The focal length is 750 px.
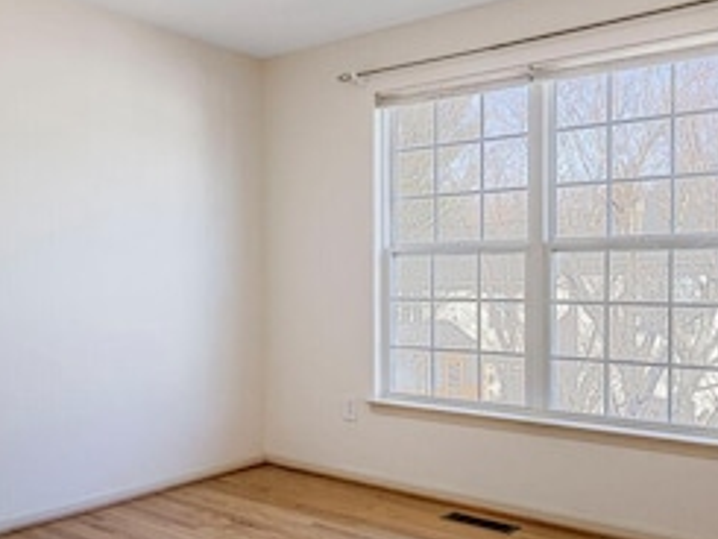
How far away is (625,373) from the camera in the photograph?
3471 mm

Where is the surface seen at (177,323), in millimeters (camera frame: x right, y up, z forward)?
(-1016, -299, 3962)

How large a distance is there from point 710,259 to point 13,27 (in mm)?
3123

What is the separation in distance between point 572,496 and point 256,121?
105 inches

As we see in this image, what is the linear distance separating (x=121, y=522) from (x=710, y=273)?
108 inches

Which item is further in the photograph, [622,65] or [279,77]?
[279,77]

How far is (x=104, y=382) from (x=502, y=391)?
1.96 meters

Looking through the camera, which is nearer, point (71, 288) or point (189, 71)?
point (71, 288)

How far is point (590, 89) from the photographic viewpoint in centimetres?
356

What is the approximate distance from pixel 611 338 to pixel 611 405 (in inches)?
11.7

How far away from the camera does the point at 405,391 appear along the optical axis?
408 cm

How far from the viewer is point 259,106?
4.54 meters

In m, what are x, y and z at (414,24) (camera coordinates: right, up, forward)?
(0.24, 1.25, 3.97)

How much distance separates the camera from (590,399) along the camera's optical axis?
3548 millimetres

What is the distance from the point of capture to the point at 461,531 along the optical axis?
3.40m

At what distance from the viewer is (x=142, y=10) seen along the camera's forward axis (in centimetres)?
363

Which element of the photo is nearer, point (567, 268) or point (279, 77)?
point (567, 268)

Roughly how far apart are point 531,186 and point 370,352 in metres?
1.20

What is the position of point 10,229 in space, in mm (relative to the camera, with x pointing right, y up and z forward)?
(-1568, 175, 3137)

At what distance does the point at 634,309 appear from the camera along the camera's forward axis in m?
3.47

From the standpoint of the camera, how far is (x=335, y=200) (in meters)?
4.24
